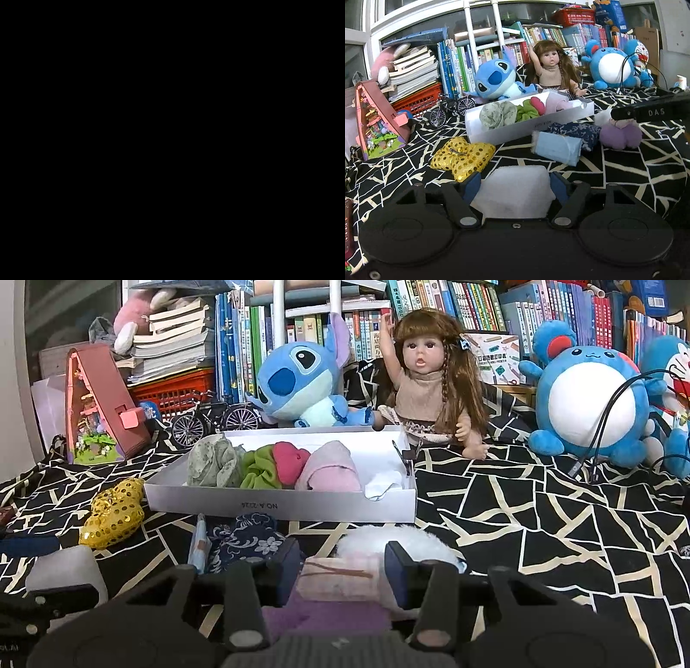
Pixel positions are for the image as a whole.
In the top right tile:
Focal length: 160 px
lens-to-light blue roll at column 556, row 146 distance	239 mm.
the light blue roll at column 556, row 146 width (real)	40 mm.
